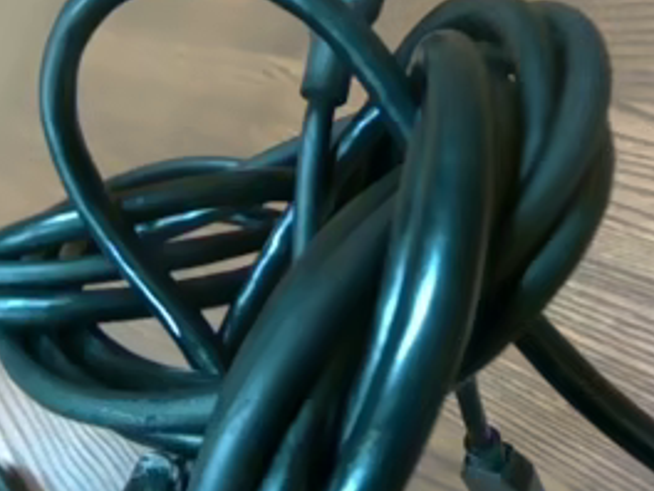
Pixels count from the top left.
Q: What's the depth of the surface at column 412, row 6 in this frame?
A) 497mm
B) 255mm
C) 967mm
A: A
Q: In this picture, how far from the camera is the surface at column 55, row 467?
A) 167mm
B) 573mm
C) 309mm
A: B
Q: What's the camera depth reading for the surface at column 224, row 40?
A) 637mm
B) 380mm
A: A
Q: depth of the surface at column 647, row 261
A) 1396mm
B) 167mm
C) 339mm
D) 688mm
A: C
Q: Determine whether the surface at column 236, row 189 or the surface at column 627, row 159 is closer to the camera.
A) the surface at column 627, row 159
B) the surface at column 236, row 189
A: B
